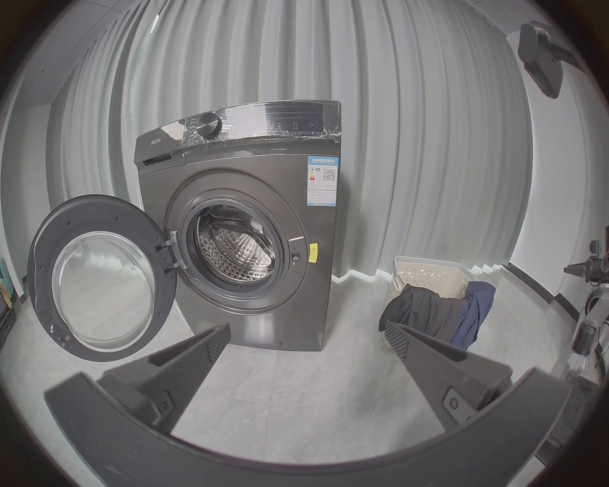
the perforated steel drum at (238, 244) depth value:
29.6 in.
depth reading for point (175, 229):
16.7 in.
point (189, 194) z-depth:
14.9 in.
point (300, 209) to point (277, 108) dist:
9.2 in.
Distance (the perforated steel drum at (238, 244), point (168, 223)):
14.1 in.
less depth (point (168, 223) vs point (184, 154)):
Point (184, 154).
